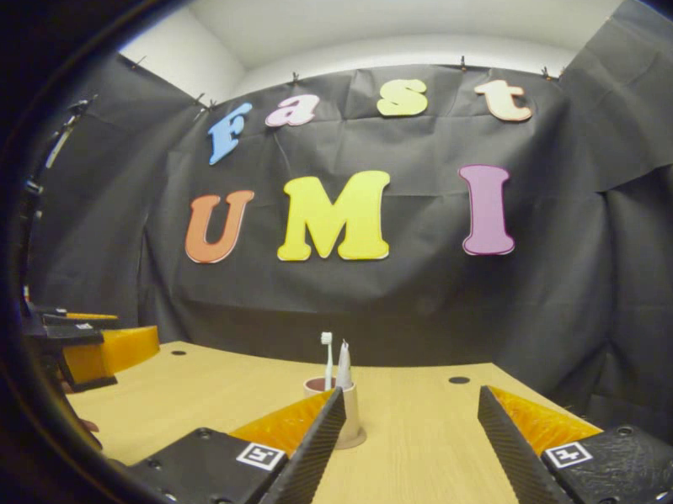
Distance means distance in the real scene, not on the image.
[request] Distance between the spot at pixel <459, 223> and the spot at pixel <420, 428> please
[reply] 0.579 metres.
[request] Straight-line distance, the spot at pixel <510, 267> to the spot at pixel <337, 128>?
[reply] 0.833 metres.
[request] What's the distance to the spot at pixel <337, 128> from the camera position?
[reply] 0.946 metres.
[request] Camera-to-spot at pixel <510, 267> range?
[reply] 0.608 metres.
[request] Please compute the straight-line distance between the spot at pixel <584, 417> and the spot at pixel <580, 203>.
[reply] 0.790 metres.
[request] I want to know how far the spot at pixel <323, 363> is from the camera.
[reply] 0.753 metres.
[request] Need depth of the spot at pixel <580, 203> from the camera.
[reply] 0.547 metres.
